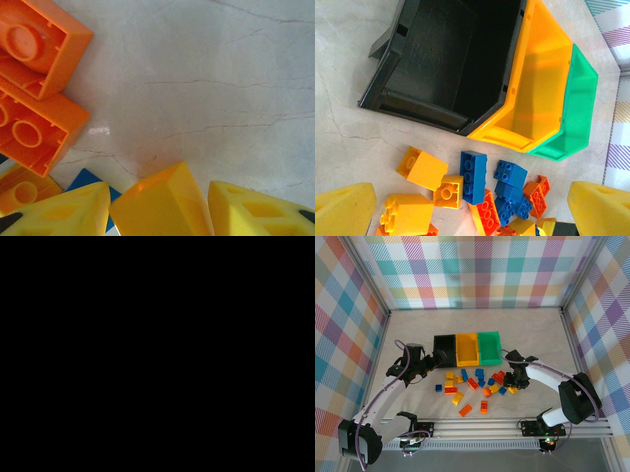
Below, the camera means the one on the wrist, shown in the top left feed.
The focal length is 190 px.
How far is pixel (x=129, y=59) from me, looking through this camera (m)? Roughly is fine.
0.08
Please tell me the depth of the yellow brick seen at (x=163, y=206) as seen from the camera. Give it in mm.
77
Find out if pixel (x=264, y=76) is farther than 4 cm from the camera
yep
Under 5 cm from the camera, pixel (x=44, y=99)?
nope
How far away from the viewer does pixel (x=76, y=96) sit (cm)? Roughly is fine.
9
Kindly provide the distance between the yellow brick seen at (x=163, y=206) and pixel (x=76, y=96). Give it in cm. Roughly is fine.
6
